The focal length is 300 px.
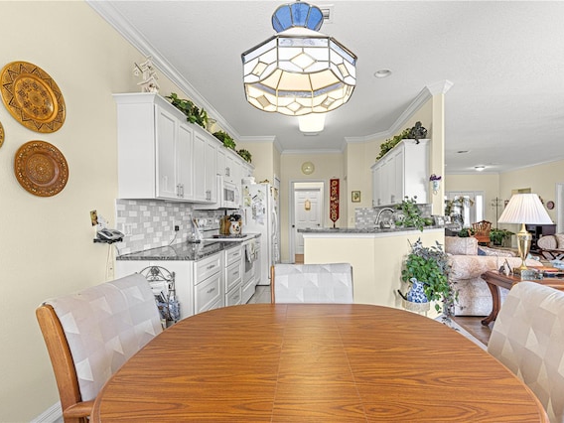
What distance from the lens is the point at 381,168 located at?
15.8ft

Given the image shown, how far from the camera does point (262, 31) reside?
243 cm

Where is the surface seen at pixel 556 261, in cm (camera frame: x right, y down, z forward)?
(312, 57, 329)

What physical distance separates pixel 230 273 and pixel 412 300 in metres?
1.88

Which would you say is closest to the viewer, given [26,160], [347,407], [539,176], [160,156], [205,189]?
[347,407]

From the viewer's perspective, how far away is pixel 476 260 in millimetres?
3291

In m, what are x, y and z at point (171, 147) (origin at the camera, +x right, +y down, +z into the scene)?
(-0.94, -0.55, 2.65)

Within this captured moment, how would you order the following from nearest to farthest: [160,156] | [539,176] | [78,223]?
[78,223] < [160,156] < [539,176]

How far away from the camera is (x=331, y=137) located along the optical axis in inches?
221

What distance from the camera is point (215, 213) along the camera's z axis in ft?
15.3

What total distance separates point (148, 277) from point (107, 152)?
984 millimetres

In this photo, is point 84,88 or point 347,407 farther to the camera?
point 84,88

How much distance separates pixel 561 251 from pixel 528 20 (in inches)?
205

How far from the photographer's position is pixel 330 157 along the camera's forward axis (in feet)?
21.9

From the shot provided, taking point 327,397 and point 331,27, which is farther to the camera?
point 331,27

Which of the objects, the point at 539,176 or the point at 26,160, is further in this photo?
the point at 539,176

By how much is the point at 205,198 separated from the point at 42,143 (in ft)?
5.71

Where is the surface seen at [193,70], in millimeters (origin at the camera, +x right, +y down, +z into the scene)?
(-895, -1426, 3120)

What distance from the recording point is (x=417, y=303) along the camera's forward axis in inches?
105

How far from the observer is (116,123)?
240cm

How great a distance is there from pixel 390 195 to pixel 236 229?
7.77ft

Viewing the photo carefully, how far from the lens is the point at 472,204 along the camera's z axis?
33.8 ft

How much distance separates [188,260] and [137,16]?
6.11 ft
